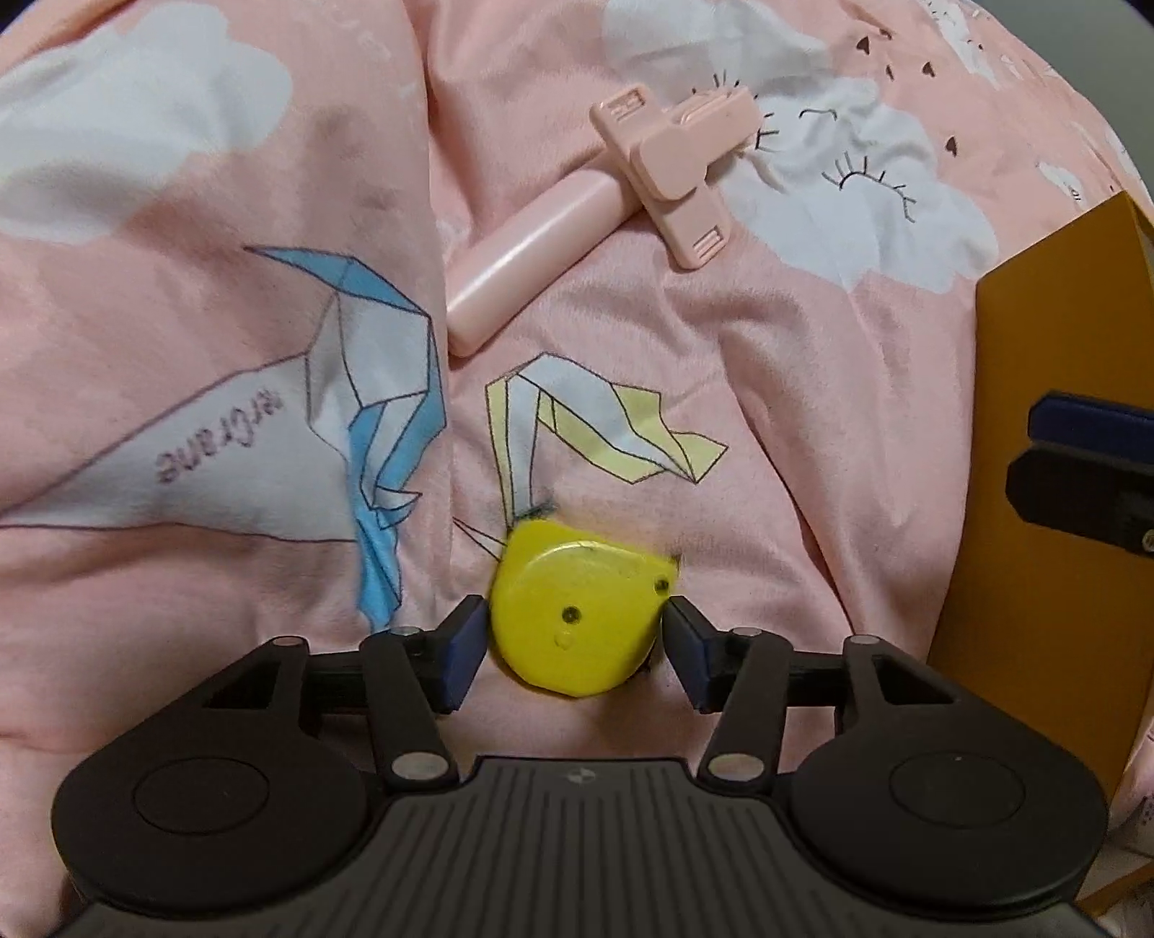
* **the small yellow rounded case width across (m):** 0.050
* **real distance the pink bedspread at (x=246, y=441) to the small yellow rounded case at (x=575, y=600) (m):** 0.100
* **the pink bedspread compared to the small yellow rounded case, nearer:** pink bedspread
